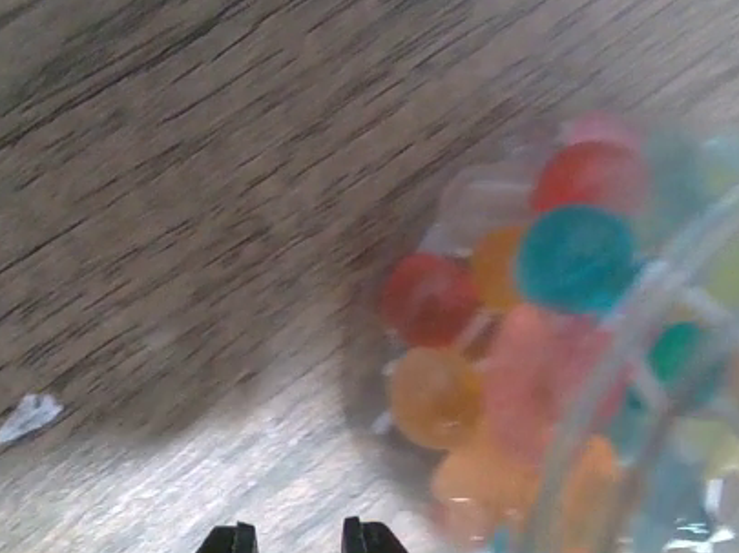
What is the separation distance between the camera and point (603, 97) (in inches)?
4.98

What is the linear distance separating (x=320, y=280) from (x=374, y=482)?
0.131 ft

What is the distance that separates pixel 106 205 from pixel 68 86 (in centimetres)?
1.6

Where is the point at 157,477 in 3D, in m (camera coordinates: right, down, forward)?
(-0.033, 0.032, 0.109)

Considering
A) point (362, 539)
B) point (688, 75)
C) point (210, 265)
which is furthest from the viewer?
point (688, 75)

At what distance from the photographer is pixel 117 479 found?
106 millimetres

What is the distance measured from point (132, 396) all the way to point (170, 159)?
36 mm

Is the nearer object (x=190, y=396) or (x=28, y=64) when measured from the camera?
(x=28, y=64)

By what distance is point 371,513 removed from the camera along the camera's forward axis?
0.128m

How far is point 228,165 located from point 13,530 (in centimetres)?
6.3

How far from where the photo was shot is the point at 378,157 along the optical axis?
0.365ft

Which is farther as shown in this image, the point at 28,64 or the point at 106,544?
the point at 106,544

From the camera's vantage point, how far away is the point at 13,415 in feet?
0.318

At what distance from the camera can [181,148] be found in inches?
3.86

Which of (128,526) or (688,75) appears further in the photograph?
(688,75)

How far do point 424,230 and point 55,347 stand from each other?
6.0 centimetres

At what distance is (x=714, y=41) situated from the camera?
13.4cm

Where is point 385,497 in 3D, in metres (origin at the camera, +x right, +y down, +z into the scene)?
(0.003, 0.040, 0.129)

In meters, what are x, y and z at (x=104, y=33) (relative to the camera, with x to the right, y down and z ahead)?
(-0.034, -0.031, 0.090)

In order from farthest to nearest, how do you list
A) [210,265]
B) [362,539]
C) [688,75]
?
[688,75]
[210,265]
[362,539]

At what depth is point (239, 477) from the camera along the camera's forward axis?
0.377 ft

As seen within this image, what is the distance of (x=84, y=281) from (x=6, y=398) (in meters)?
0.020

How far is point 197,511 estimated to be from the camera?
0.372ft
